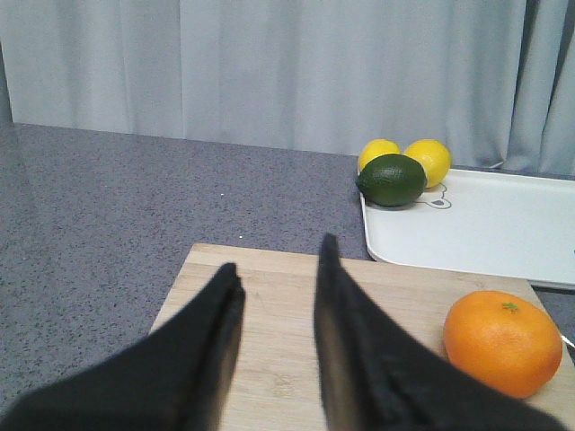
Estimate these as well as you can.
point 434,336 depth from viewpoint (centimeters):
35.4
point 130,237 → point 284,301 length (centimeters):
19.8
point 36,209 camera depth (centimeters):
51.3
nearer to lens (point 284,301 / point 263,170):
point 284,301
